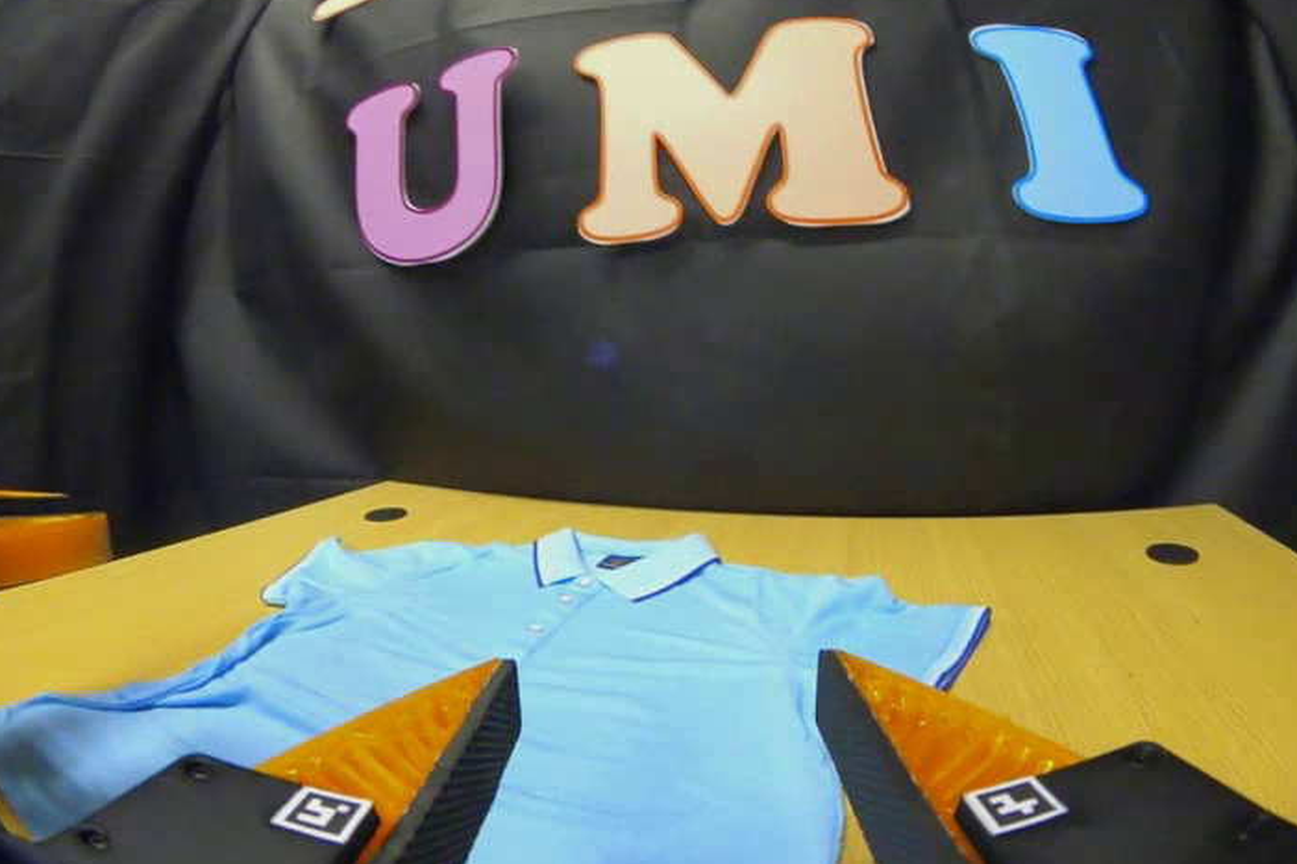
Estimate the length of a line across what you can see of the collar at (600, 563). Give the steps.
True span ≈ 15.0 cm
Opposite edges: (533, 561), (701, 568)
Span in pixels = √((701 − 533)² + (568 − 561)²) = 168 px
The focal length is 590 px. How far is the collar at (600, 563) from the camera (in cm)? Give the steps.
Depth = focal length × true span / span in pixels = 590 × 15.0 / 168 = 52.7 cm
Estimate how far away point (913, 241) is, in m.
0.568
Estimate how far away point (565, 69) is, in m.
0.625
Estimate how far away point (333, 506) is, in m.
0.664
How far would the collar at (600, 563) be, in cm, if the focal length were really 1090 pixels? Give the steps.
Depth = focal length × true span / span in pixels = 1090 × 15.0 / 168 = 97.3 cm
